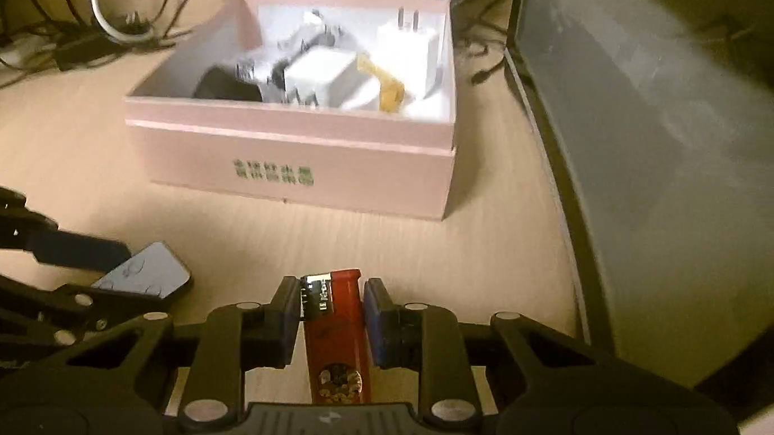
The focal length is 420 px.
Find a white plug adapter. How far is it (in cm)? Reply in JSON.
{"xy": [406, 53], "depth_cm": 31.2}
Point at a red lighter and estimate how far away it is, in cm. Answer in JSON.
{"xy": [331, 301], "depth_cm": 12.3}
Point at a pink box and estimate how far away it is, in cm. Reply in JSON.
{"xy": [347, 160], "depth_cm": 22.8}
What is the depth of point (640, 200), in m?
0.14
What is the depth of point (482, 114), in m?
0.31
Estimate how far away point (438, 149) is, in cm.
21.3
